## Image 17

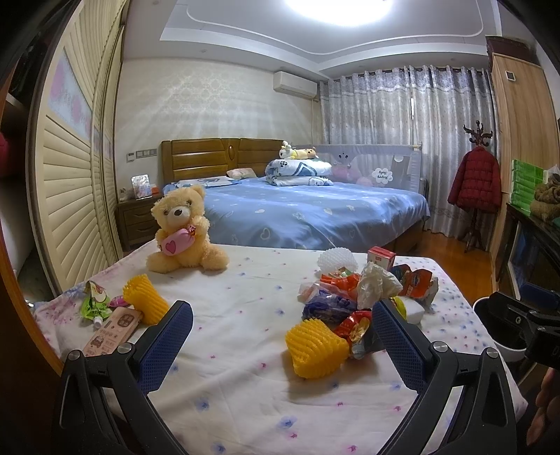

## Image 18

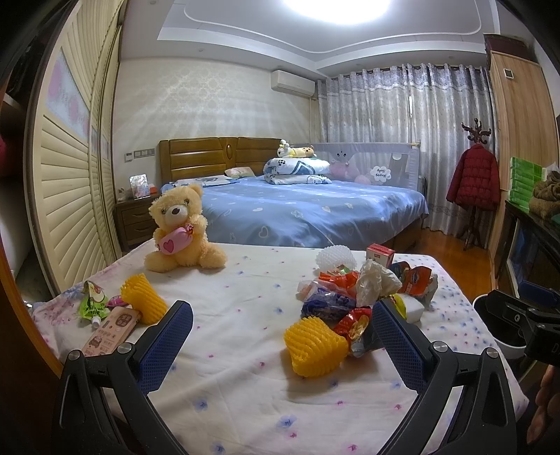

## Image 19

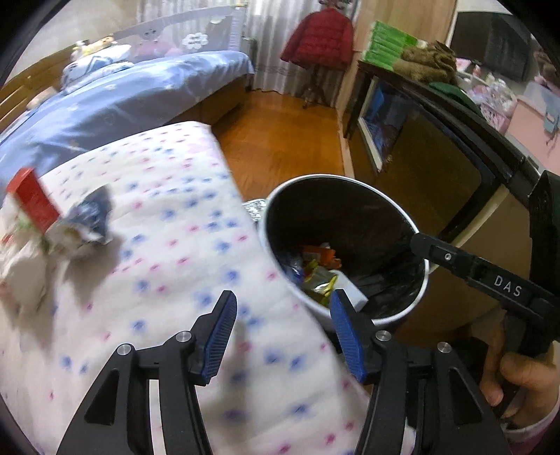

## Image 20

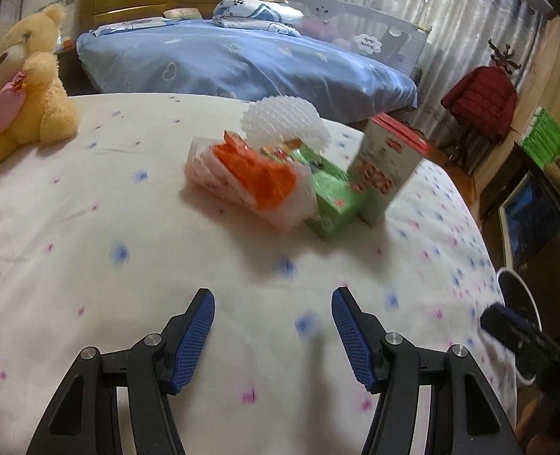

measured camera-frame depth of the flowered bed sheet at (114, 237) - 13.7 centimetres
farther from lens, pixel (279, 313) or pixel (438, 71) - Pixel (438, 71)
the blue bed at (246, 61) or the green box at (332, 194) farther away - The blue bed
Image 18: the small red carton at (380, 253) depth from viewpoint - 36.5 centimetres
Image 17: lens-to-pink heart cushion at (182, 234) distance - 41.3 centimetres
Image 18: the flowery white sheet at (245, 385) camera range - 19.2 centimetres
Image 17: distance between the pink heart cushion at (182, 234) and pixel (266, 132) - 267.5 centimetres
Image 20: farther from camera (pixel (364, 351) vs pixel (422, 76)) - Pixel (422, 76)
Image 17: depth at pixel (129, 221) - 159.1 centimetres
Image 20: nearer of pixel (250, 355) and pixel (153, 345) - Pixel (153, 345)
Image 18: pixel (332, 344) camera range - 21.1 centimetres
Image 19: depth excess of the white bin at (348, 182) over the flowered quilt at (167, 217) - 11.2 centimetres
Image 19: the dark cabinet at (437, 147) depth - 31.7 centimetres
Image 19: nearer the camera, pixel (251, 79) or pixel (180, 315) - Pixel (180, 315)
